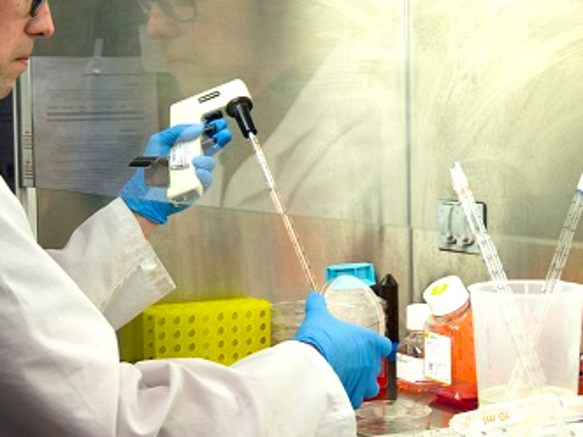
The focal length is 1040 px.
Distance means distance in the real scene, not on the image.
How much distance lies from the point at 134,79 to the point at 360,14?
1.56ft

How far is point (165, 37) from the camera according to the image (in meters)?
1.94

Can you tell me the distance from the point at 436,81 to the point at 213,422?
1044mm

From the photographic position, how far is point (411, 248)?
2083 mm

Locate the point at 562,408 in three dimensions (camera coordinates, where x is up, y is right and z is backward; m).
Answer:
(-0.25, 0.36, -1.39)

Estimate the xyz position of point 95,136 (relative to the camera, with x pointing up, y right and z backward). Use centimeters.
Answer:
(16, -38, -199)

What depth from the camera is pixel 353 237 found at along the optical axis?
2067mm

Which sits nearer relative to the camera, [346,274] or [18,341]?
[18,341]

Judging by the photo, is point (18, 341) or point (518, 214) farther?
point (518, 214)

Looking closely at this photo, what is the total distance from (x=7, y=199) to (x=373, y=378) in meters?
0.55

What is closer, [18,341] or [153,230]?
[18,341]

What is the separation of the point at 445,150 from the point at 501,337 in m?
0.53

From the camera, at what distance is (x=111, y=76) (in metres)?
1.97

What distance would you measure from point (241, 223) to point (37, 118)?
1.46 ft

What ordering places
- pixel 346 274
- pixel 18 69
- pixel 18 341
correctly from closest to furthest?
pixel 18 341
pixel 18 69
pixel 346 274

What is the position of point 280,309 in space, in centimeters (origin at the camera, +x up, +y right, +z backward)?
(-17, -2, -198)

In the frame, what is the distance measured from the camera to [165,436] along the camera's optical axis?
1.17 metres

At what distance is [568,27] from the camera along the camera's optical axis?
5.65 feet

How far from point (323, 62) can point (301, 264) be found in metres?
0.40

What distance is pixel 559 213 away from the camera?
69.0 inches

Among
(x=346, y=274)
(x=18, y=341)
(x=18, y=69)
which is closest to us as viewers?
(x=18, y=341)

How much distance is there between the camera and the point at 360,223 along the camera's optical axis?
2.09 m

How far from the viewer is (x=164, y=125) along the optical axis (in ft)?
6.39
